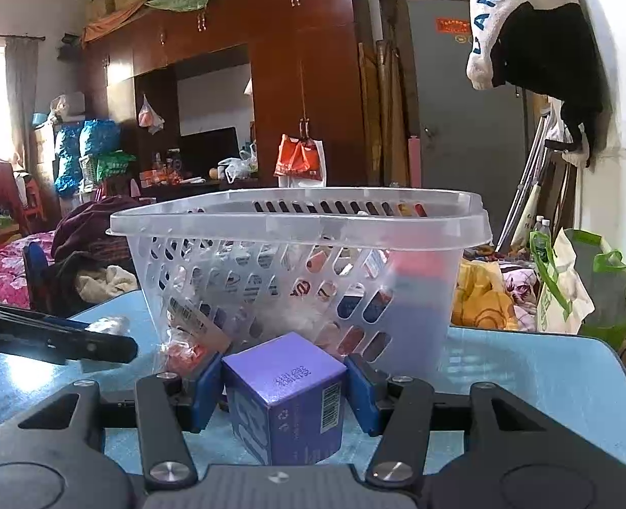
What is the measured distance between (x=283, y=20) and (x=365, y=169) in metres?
1.181

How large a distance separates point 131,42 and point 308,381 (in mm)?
3584

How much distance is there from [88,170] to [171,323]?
309.1cm

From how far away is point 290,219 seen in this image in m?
0.201

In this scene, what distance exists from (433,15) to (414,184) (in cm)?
125.3

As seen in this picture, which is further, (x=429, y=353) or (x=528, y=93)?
(x=528, y=93)

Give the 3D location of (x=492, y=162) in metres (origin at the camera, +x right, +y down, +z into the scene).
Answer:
(1.222, -0.628, 2.324)

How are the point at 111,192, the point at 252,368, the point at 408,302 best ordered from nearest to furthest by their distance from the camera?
the point at 252,368 → the point at 408,302 → the point at 111,192

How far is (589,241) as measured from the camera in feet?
2.159

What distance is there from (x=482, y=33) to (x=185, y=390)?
3.899ft

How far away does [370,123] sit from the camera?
7.733 feet

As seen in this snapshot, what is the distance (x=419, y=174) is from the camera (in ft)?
8.289

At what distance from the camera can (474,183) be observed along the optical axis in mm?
2394

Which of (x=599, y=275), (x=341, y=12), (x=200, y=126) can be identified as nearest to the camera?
(x=599, y=275)

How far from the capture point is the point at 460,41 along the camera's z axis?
2161 millimetres

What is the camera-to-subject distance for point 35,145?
2859mm

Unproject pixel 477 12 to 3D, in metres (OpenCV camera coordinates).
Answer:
(0.514, -0.735, 0.902)

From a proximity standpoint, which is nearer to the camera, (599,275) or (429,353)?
(429,353)

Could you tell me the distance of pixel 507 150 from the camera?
2.274m

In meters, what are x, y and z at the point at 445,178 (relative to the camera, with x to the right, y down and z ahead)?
(0.909, -0.520, 2.458)

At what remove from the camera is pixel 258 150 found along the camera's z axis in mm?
2549

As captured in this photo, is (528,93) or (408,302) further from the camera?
(528,93)

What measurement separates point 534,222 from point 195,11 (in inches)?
107.21
